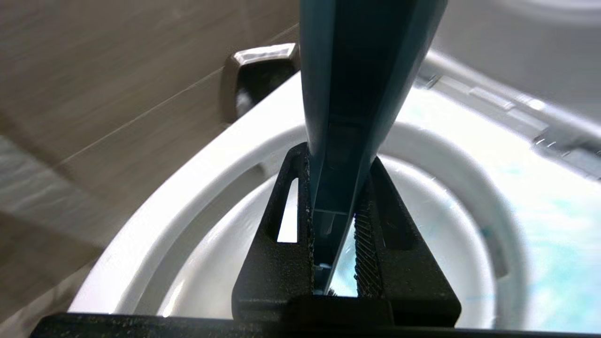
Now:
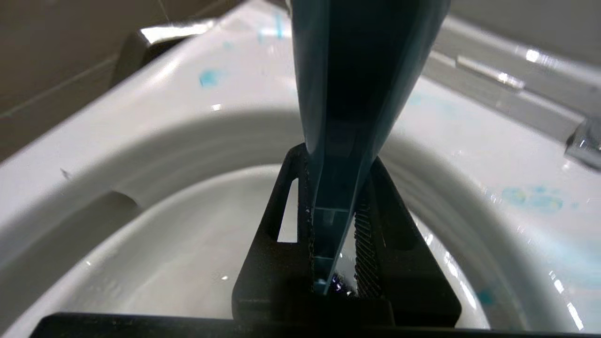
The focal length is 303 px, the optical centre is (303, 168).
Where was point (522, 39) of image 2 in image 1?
[507, 83]
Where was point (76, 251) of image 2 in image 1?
[235, 198]
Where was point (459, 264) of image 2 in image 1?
[471, 215]
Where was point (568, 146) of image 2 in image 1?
[534, 141]
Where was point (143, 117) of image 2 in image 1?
[280, 119]
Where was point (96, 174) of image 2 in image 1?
[256, 152]
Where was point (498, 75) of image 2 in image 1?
[496, 101]
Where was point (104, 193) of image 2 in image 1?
[256, 163]
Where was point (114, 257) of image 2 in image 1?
[251, 205]
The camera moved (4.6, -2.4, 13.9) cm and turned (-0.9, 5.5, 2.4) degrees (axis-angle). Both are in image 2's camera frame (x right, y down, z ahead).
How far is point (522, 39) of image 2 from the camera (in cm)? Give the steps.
Match in image 1: (507, 83)
Lens distortion: small
With the camera's turn undone = (507, 83) rotated by (0.9, -5.5, -2.4) degrees = (464, 75)
Parallax in x = 464 − 522 = -58 px
Pixels from centre = 464 − 303 = 161 px
Depth = (focal length × move right − pixels from centre × move ahead) / parallax = (303 × 4.6 − 161 × 13.9) / (-58) = (1393.8 − 2237.9) / (-58) = -844.1 / (-58) = 14.6 cm
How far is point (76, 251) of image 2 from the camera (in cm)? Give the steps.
Match in image 1: (235, 198)
Lens distortion: small
With the camera's turn undone = (235, 198) rotated by (0.9, -5.5, -2.4) degrees = (205, 197)
Parallax in x = 205 − 76 = 129 px
Pixels from centre = 205 − 303 = -98 px
Depth = (focal length × move right − pixels from centre × move ahead) / parallax = (303 × 4.6 − (-98) × 13.9) / 129 = (1393.8 − (-1362.2)) / 129 = 2756 / 129 = 21.4 cm
